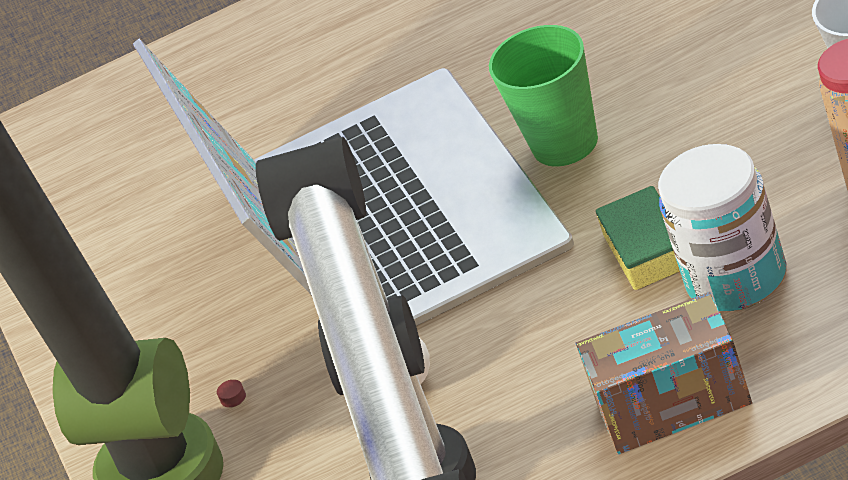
distance from camera to the box at 664,372, in feet? Just the number.
9.1
what depth is the cup at 548,92 at
Answer in feet. Just the number.
10.0
Estimate how far the surface at 499,118 lies from the sponge at 639,237 in the physical scene. Answer in feet. Just the number.
0.9
What's the z-distance of the cap at 231,393 from the camera, in feet? Just the number.
9.8
What margin of depth does the surface at 497,83 have over the surface at 328,150, in feet? Just the number.
1.4
Check whether the distance from the camera to the sponge at 639,237 is below 14 feet. True or false?
True
Estimate the camera's range to the surface at 361,151. Answer in feet. Just the number.
10.4
